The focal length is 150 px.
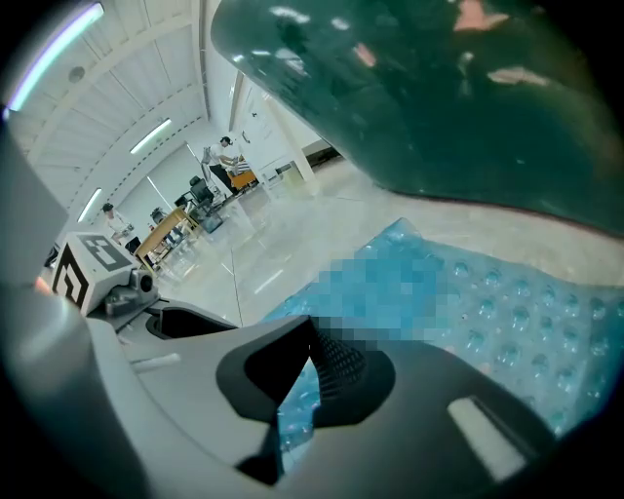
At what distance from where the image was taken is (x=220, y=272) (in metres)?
0.466

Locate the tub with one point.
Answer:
(440, 98)

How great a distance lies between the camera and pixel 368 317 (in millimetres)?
153

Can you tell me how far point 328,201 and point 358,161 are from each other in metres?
0.176

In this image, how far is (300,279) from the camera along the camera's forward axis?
268 millimetres

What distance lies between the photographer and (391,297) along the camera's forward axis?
0.156 m

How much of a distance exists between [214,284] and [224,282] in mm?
65

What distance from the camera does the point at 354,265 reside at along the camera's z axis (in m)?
0.228

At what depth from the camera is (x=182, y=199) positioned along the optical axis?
3399 millimetres

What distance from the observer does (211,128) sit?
10.718 feet

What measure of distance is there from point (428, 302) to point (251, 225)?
72.8cm

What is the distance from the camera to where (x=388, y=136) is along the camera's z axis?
0.202 m

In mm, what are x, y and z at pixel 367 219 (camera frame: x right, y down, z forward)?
(120, -54, 306)

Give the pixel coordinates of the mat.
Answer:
(506, 313)

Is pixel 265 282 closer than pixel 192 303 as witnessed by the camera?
Yes

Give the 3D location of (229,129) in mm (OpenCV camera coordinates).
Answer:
(-835, -1176, 1156)

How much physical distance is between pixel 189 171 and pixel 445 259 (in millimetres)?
5633

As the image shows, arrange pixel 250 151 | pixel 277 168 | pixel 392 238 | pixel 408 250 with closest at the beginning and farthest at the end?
pixel 408 250 < pixel 392 238 < pixel 277 168 < pixel 250 151

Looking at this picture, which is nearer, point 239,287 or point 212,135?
point 239,287
